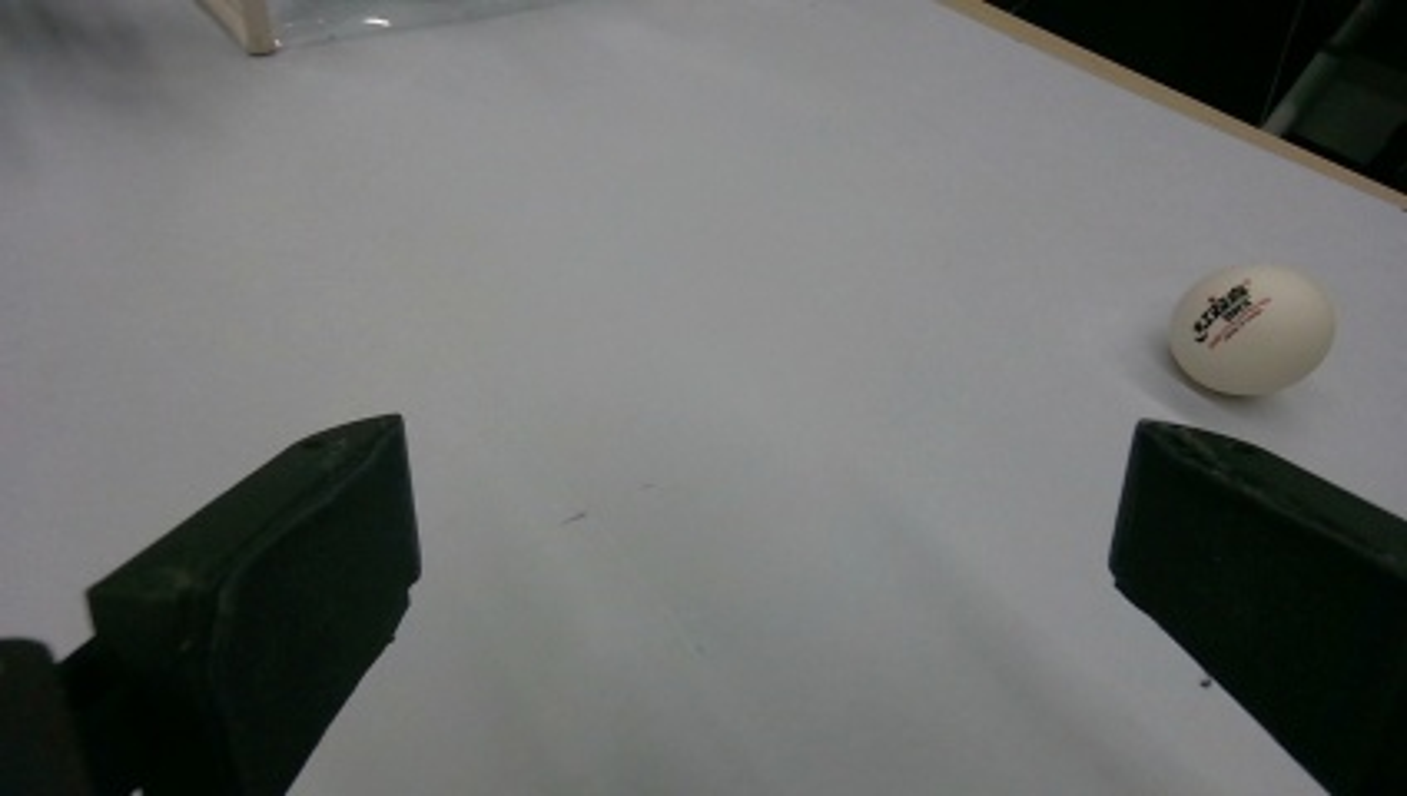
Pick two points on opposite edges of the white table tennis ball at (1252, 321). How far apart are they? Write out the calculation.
Physical size ≈ 3.7 cm
Edges: (1252, 266), (1252, 393)
Size in the image = 393 - 266 = 127 px
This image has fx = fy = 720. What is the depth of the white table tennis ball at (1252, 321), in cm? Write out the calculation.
Distance from the camera = focal length · physical size / size in the image = 720 · 3.7 / 127 = 21.0 cm
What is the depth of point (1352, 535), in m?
0.063
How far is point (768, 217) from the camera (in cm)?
26.2
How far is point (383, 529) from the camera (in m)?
0.080
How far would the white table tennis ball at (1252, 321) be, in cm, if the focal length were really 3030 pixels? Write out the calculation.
Distance from the camera = focal length · physical size / size in the image = 3030 · 3.7 / 127 = 88.3 cm
